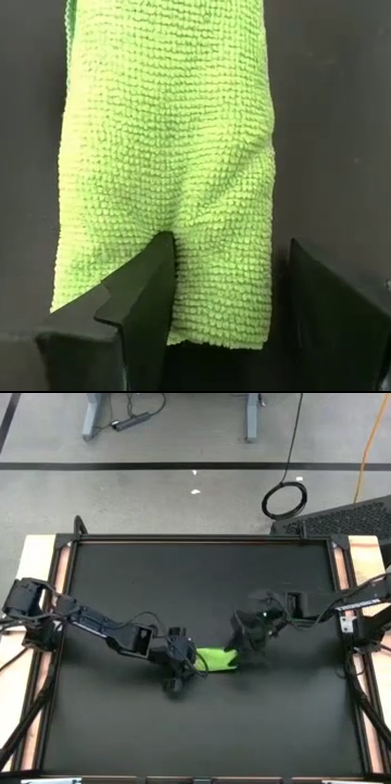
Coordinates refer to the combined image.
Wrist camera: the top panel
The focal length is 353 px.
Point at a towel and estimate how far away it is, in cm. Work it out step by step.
Pixel: (166, 163)
Edges: (58, 165), (274, 175)
Span in pixels = √((274 − 58)² + (175 − 165)²) = 216 px
Physical span ≈ 6.1 cm
Distance = focal length × physical span ÷ span in pixels = 353 × 6.1 ÷ 216 = 10.0 cm
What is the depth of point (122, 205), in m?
0.096
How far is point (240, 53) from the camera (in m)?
0.101
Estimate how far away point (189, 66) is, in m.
0.100
